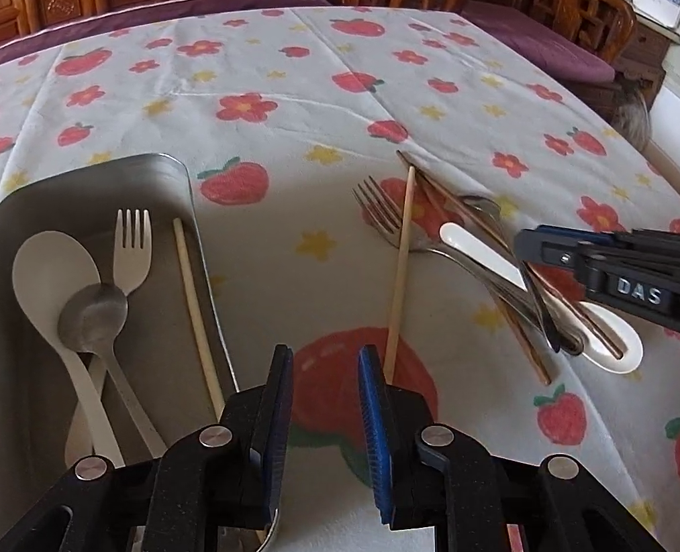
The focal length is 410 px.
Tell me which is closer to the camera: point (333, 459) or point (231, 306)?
point (333, 459)

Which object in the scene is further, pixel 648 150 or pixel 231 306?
pixel 648 150

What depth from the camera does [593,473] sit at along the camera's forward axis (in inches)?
6.83

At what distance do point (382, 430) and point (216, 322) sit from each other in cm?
14.1

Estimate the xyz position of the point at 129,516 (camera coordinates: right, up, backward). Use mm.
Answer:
(-41, -48, -64)

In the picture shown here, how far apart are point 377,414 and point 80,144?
1.108 feet

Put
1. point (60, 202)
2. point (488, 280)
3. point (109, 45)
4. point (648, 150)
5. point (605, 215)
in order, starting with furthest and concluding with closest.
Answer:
1. point (648, 150)
2. point (109, 45)
3. point (605, 215)
4. point (488, 280)
5. point (60, 202)

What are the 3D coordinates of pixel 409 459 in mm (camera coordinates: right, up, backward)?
(14, -38, -78)

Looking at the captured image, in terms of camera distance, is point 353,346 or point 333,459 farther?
point 353,346

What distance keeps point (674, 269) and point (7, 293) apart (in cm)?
32.1

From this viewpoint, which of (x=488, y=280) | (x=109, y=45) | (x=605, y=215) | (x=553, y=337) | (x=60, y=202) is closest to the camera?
(x=60, y=202)

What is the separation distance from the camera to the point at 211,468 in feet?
0.234

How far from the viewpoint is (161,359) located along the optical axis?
0.190m

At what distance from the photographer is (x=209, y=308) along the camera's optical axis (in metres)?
0.212

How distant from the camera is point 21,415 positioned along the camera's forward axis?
151 millimetres

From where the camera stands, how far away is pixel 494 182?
31.1 cm

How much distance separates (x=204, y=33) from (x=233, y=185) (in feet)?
1.092

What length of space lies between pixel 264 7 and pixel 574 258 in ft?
3.160

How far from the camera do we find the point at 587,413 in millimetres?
196

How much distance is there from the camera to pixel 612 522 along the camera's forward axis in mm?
51

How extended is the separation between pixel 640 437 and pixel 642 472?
0.89 inches

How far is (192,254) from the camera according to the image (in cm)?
23.1

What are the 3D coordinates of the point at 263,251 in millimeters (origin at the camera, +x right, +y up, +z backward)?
(-45, 15, -242)
